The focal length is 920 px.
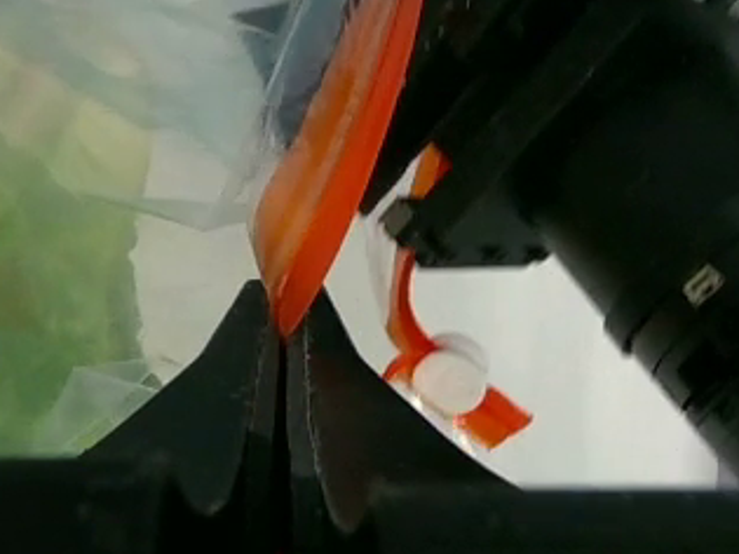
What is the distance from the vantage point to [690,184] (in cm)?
17.2

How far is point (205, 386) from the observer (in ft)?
0.325

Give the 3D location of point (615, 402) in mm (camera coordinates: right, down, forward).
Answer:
(163, 82, 644)

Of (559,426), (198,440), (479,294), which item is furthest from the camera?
(559,426)

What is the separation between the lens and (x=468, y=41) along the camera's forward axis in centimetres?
17.6

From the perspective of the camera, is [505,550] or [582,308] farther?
[582,308]

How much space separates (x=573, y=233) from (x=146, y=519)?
161mm

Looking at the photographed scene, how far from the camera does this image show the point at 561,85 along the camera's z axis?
17.8 cm

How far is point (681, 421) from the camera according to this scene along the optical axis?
0.714 meters

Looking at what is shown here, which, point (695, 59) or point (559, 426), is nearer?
point (695, 59)

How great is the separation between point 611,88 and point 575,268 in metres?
0.038

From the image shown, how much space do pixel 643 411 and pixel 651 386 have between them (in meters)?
0.021

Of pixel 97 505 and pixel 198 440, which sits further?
pixel 198 440

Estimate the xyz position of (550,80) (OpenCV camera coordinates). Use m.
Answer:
(0.035, -0.038, 0.178)

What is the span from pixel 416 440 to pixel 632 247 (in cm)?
10.4

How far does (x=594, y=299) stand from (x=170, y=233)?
0.214 metres

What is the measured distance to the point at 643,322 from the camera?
0.180 m

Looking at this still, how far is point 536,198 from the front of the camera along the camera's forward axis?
19.5 cm

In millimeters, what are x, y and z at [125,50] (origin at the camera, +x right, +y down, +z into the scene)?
(-95, -88, 342)

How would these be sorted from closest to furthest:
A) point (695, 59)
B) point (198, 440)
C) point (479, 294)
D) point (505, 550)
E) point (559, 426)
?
point (505, 550), point (198, 440), point (695, 59), point (479, 294), point (559, 426)

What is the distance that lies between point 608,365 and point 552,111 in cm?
48.3

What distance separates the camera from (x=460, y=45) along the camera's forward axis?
0.177 m

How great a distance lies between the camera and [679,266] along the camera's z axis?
0.565 feet
